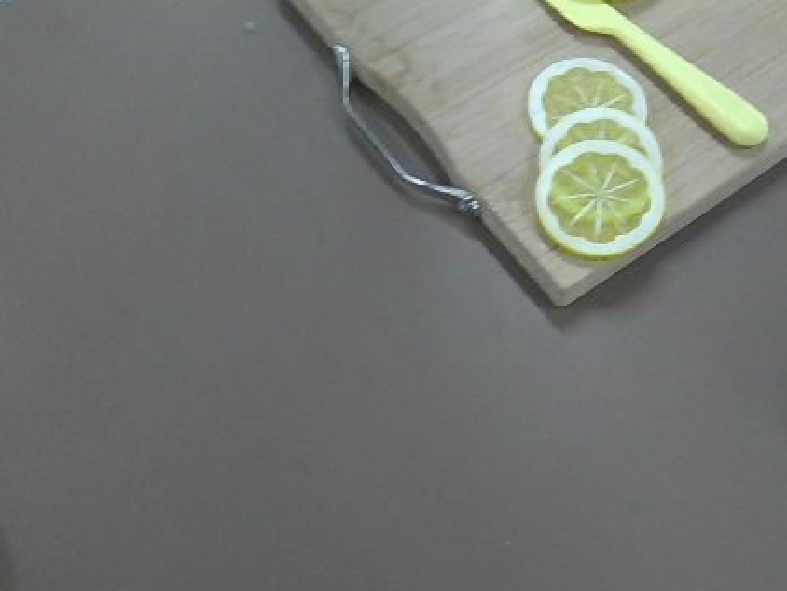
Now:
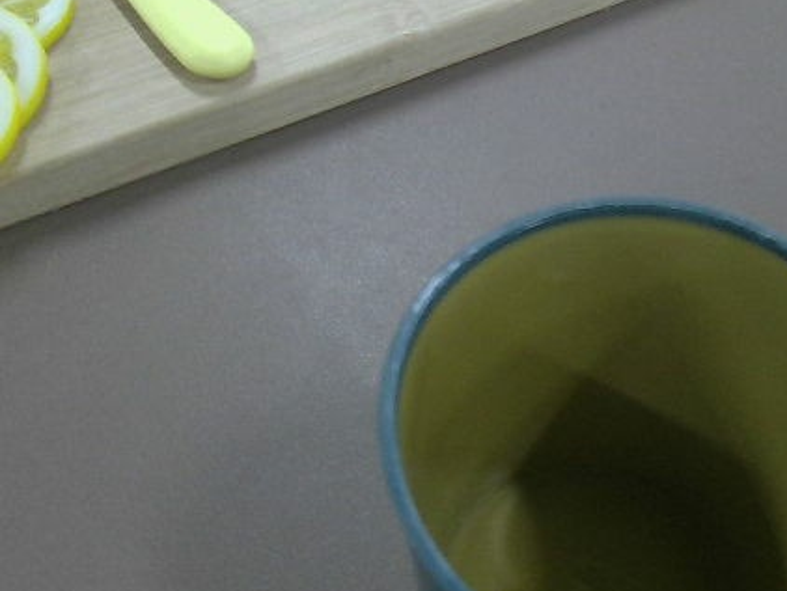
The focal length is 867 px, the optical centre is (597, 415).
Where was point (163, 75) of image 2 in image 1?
[715, 146]
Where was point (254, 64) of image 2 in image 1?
[762, 132]
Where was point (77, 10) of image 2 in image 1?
[647, 104]
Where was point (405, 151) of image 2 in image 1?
out of view
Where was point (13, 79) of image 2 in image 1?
[648, 160]
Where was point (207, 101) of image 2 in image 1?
[747, 162]
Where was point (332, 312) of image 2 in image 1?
out of view
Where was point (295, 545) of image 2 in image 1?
out of view
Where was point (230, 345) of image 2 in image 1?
out of view
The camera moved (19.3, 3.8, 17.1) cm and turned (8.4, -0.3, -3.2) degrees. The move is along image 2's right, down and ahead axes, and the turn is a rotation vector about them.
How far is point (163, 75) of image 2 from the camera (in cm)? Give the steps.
Same point in image 1: (715, 146)
Lens distortion: small
Corrected for the turn = (715, 146) rotated by (-8.4, 0.3, 3.2) degrees = (727, 287)
Disparity in x = 727 - 163 = 564 px
Pixels from centre = 727 - 597 = 130 px
Depth = (focal length * move right - pixels from centre * move ahead) / disparity = (867 * 19.3 - 130 * 17.1) / 564 = (16733.1 - 2223) / 564 = 14510.1 / 564 = 25.7 cm
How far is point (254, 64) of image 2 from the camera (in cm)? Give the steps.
Same point in image 1: (762, 132)
Lens distortion: small
Corrected for the turn = (762, 132) rotated by (-8.4, 0.3, 3.2) degrees = (772, 276)
Disparity in x = 772 - 254 = 518 px
Pixels from centre = 772 - 597 = 175 px
Depth = (focal length * move right - pixels from centre * move ahead) / disparity = (867 * 19.3 - 175 * 17.1) / 518 = (16733.1 - 2992.5) / 518 = 13740.6 / 518 = 26.5 cm
